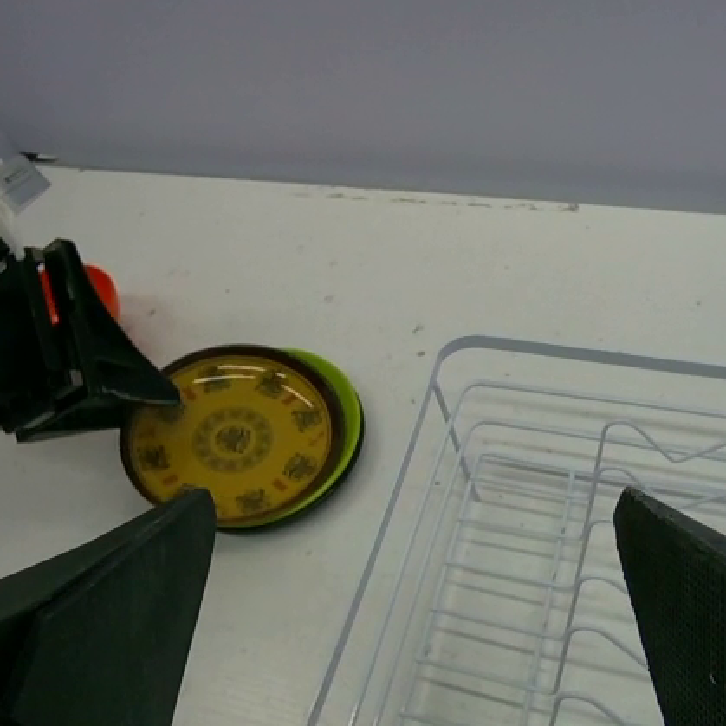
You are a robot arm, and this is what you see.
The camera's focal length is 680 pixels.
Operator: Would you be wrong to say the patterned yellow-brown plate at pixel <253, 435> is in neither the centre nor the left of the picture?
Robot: Yes.
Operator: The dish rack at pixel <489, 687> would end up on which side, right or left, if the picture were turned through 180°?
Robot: Left.
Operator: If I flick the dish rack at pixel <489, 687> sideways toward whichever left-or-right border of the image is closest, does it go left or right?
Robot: Right.
